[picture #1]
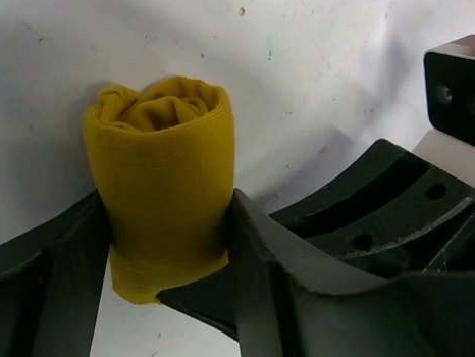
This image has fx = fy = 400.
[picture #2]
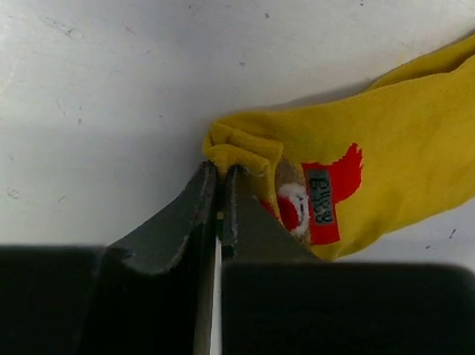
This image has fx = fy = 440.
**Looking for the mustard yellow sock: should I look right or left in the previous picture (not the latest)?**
left

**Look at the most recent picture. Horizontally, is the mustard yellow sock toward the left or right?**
right

